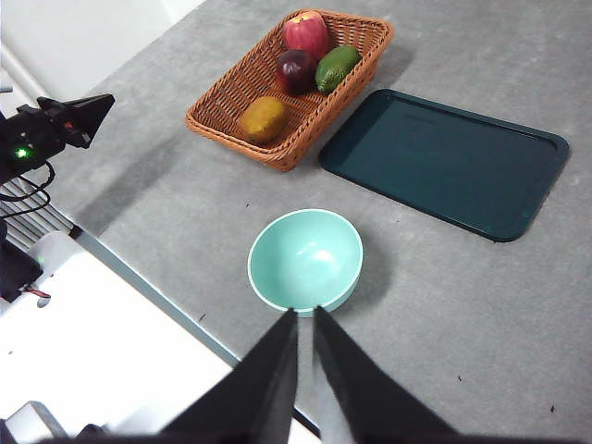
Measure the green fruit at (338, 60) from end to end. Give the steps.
True size ≈ 7.3 cm
Edge pixels: (317, 85), (351, 46)
Size in the image = sqrt((351 - 317)^2 + (85 - 46)^2) = 52 px
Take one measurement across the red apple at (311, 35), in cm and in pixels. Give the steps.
True size ≈ 6.6 cm
Edge pixels: (286, 47), (326, 29)
Size in the image = sqrt((326 - 286)^2 + (47 - 29)^2) = 44 px
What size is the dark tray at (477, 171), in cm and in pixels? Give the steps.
True size ≈ 26.7 cm
Edge pixels: (350, 116), (545, 196)
Size in the image = sqrt((545 - 350)^2 + (196 - 116)^2) = 211 px
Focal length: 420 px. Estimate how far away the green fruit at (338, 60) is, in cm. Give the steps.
Distance = focal length * true size / size in the image = 420 * 7.3 / 52 = 59.0 cm
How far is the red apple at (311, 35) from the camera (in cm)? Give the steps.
Distance = focal length * true size / size in the image = 420 * 6.6 / 44 = 63.0 cm
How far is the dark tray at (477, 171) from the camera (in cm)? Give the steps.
Distance = focal length * true size / size in the image = 420 * 26.7 / 211 = 53.1 cm
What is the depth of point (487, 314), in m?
0.401
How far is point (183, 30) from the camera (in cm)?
85.4
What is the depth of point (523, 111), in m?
0.532
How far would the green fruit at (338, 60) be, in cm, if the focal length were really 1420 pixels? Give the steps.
Distance = focal length * true size / size in the image = 1420 * 7.3 / 52 = 199.3 cm
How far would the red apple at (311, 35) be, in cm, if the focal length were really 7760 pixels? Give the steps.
Distance = focal length * true size / size in the image = 7760 * 6.6 / 44 = 1164.0 cm
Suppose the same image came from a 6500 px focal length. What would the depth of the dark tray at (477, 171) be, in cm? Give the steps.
Distance = focal length * true size / size in the image = 6500 * 26.7 / 211 = 822.5 cm
